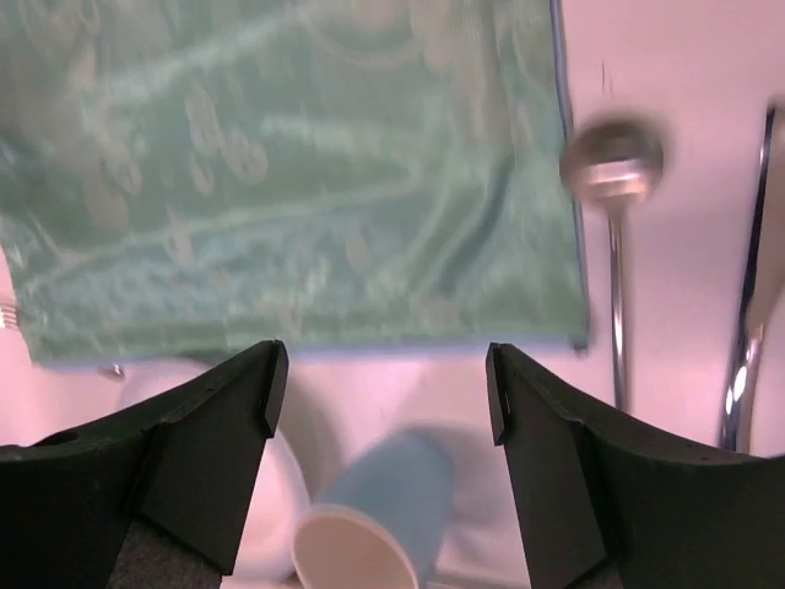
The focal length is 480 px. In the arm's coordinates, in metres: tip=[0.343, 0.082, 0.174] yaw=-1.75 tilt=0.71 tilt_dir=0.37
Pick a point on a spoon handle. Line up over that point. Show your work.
Spoon handle: at (617, 220)
Going straight down, the gripper lands at: (502, 256)
Error right in the image ≈ 0.060 m
Error up in the image ≈ 0.024 m
Image right, in the arm's axes = (cos(yaw), sin(yaw)) = (cos(-1.75), sin(-1.75)) = (-0.178, -0.984)
Image up, in the arm's axes = (-sin(yaw), cos(yaw)) = (0.984, -0.178)
Move = error right × image right + error up × image up = 0.060 × (-0.178, -0.984) + 0.024 × (0.984, -0.178) = (0.013, -0.063) m
Goal = tip + move = (0.343, 0.082) + (0.013, -0.063) = (0.356, 0.019) m
Length of the move = √(0.013² + (-0.063)²) = 0.064 m
Lined up before moving (within 0.02 m)? 0.064 ≥ 0.02, so no
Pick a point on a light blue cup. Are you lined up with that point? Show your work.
Light blue cup: at (374, 530)
Going straight down, the gripper lands at: (502, 256)
Error right in the image ≈ -0.036 m
Error up in the image ≈ -0.128 m
Image right, in the arm's axes = (cos(yaw), sin(yaw)) = (cos(-1.75), sin(-1.75)) = (-0.178, -0.984)
Image up, in the arm's axes = (-sin(yaw), cos(yaw)) = (0.984, -0.178)
Move = error right × image right + error up × image up = -0.036 × (-0.178, -0.984) + (-0.128) × (0.984, -0.178) = (-0.120, 0.058) m
Goal = tip + move = (0.343, 0.082) + (-0.120, 0.058) = (0.223, 0.140) m
Length of the move = √((-0.120)² + 0.058²) = 0.133 m
Lined up (within 0.02 m)? 0.133 ≥ 0.02, so no
